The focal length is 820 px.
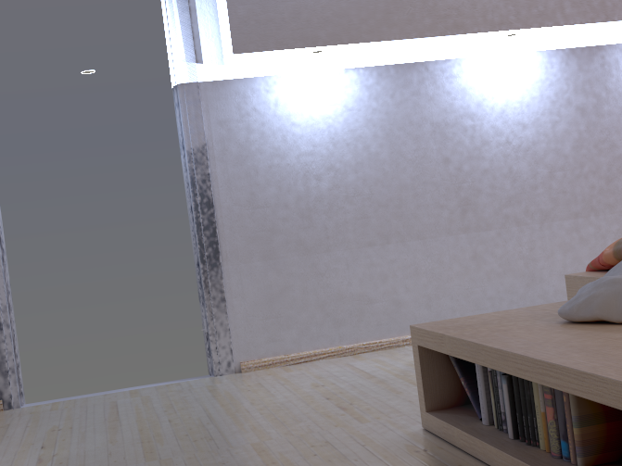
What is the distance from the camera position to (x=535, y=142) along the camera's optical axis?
4048mm

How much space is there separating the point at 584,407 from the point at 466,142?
2310mm

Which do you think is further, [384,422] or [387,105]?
[387,105]

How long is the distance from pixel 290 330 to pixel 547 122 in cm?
161

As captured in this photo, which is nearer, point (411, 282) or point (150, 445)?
point (150, 445)

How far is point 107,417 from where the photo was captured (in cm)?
305

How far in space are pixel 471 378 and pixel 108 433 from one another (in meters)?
1.27

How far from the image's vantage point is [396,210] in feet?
12.7

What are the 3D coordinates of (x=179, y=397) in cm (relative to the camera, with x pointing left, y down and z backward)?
(53, 66, -326)

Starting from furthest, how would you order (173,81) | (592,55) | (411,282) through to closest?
(592,55) → (411,282) → (173,81)

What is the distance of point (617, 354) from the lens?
171 cm

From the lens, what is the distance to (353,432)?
8.13ft

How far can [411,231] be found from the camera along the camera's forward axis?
388 cm

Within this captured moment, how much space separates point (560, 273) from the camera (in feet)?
13.4

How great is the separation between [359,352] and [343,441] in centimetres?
140

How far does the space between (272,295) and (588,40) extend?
2000 mm

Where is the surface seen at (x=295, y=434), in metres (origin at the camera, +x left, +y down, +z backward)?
(0.05, 0.62, -2.53)

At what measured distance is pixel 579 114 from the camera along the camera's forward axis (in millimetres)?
4111

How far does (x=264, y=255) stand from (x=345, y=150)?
0.61m

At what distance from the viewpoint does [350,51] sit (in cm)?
374

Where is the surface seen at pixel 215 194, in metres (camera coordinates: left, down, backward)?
(0.43, -0.17, -3.64)

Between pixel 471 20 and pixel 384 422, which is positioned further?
pixel 471 20

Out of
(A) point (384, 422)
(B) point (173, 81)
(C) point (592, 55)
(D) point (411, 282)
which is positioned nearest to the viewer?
(A) point (384, 422)
